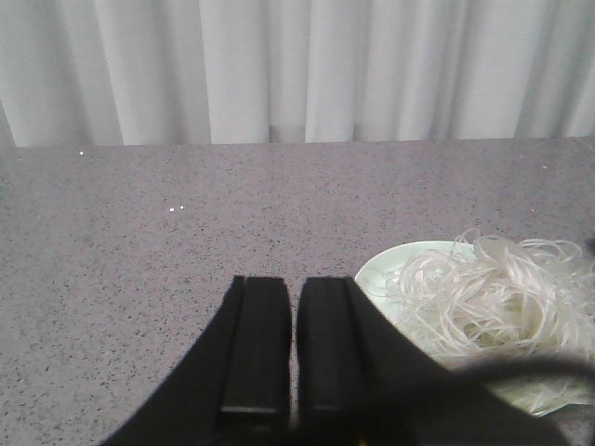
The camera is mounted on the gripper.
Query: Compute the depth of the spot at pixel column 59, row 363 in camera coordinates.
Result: Approximately 36 cm.
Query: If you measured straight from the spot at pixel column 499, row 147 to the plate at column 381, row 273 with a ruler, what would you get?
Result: Approximately 38 cm.
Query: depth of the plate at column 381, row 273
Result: Approximately 42 cm.
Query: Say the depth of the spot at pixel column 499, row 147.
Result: Approximately 69 cm.
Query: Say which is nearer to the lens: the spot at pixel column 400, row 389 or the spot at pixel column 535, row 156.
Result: The spot at pixel column 400, row 389.
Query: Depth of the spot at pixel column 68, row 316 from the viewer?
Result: Approximately 40 cm.
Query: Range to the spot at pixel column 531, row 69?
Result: Approximately 67 cm.
